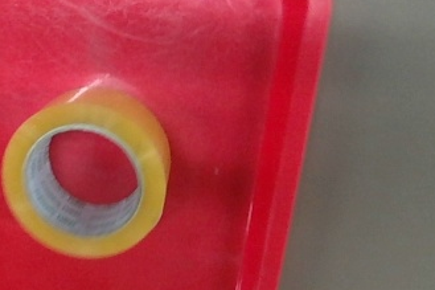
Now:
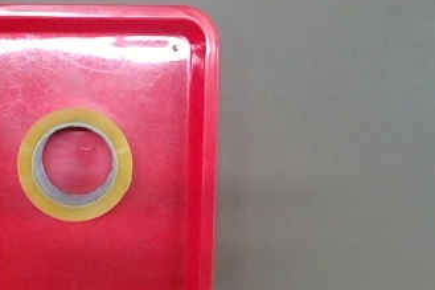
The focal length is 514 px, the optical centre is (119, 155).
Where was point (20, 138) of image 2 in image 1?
[20, 123]
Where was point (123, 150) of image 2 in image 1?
[153, 168]
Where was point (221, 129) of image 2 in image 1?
[314, 140]
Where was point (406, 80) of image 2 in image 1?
out of view
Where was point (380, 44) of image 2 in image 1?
out of view
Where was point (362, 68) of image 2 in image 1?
out of view
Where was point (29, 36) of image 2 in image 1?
out of view
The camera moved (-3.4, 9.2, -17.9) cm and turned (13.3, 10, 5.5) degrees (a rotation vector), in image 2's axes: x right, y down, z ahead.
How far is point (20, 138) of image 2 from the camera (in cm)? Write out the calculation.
Match in image 1: (20, 123)
Lens distortion: small
Without the rotation = (20, 123) rotated by (-13.3, -10, -5.5) degrees = (-77, 260)
Disparity in y = 260 - 138 = 122 px
Pixels from centre = 260 - 155 = 105 px
Depth = (focal length * move down - pixels from centre * move ahead) / disparity = (514 * 9.2 - 105 * (-17.9)) / 122 = (4728.8 - (-1879.5)) / 122 = 6608.3 / 122 = 54.2 cm
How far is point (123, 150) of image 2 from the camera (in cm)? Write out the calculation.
Match in image 1: (153, 168)
Lens distortion: small
Without the rotation = (153, 168) rotated by (-13.3, -10, -5.5) degrees = (69, 292)
Disparity in y = 292 - 150 = 142 px
Pixels from centre = 292 - 155 = 137 px
Depth = (focal length * move down - pixels from centre * move ahead) / disparity = (514 * 9.2 - 137 * (-17.9)) / 142 = (4728.8 - (-2452.3)) / 142 = 7181.1 / 142 = 50.6 cm
